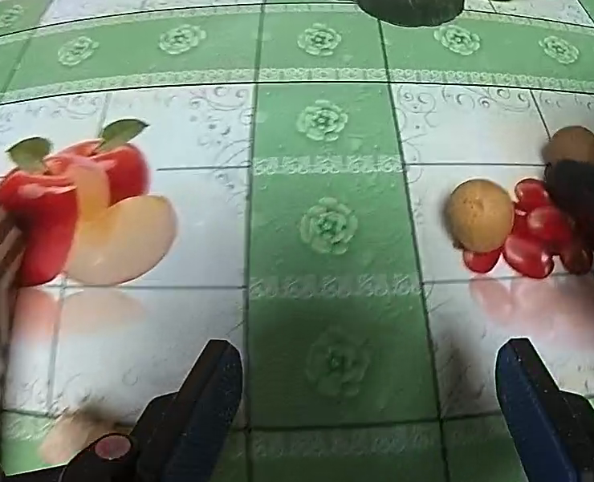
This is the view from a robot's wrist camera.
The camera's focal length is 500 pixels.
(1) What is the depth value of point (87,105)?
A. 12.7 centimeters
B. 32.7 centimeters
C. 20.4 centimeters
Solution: C.
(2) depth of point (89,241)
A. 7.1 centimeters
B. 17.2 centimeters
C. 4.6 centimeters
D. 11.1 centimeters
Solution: B.
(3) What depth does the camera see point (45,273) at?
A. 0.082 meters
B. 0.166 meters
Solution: B.
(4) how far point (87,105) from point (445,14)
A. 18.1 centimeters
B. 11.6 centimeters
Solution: A.
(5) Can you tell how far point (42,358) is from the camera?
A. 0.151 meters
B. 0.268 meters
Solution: A.
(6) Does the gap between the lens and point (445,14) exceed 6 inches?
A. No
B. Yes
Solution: B.
